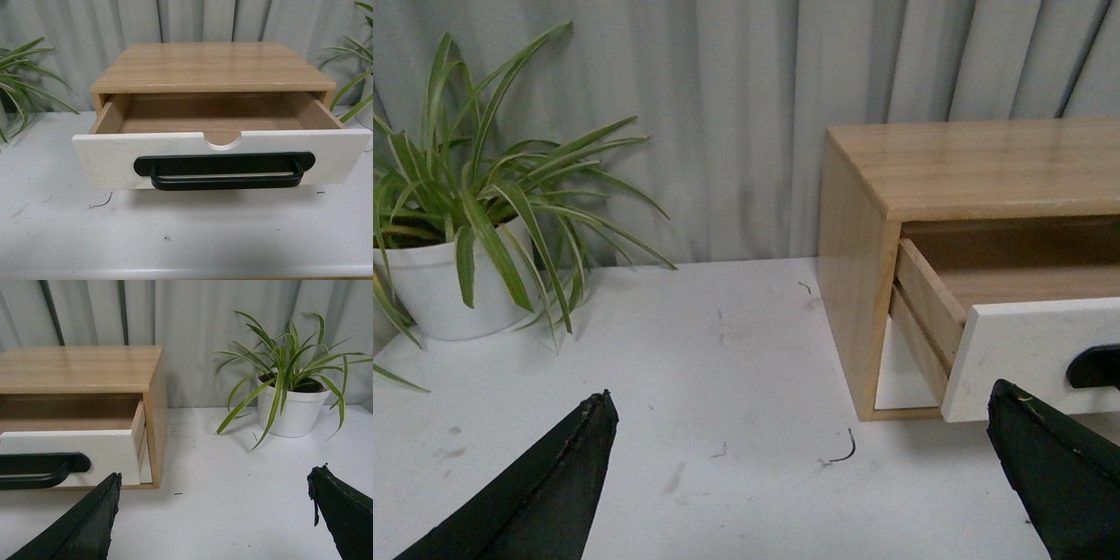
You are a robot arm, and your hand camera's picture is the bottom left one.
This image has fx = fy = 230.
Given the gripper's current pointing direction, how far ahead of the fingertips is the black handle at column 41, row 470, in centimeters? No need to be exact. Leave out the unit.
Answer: 12
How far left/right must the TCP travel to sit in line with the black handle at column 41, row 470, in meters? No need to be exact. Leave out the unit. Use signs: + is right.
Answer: -0.17
